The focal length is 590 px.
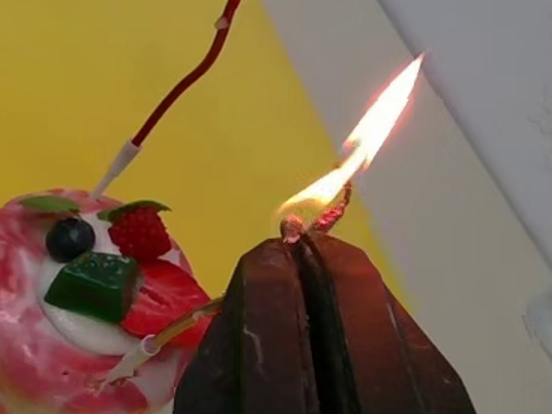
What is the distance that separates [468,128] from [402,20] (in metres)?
0.170

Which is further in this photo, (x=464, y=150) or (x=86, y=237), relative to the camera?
(x=464, y=150)

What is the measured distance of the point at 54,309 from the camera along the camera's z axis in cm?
16.6

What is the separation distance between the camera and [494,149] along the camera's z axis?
66.1 centimetres

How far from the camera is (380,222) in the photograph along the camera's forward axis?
1.526ft

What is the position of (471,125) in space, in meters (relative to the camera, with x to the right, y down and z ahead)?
(0.226, -0.095, 0.679)

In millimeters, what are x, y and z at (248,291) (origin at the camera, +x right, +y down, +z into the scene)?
(-3, 11, 74)

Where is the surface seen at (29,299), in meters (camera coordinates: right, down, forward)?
(-0.072, 0.027, 0.166)

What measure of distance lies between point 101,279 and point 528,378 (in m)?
0.415

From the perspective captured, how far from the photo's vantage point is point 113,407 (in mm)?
170

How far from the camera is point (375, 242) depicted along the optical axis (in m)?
0.425

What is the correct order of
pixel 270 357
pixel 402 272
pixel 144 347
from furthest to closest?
pixel 402 272 → pixel 144 347 → pixel 270 357

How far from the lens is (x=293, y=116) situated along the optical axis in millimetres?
443

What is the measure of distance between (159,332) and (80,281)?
0.089 feet

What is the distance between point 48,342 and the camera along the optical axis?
16.3 centimetres

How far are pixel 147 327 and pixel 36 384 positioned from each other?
35 millimetres

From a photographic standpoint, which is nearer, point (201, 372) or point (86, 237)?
point (201, 372)

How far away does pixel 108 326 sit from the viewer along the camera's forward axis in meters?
0.169

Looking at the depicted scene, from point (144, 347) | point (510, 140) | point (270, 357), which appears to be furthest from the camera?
point (510, 140)

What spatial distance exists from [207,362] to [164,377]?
0.391 ft

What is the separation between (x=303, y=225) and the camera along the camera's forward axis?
0.101 metres

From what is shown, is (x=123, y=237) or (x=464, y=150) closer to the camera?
(x=123, y=237)

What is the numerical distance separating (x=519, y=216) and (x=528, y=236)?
0.024m
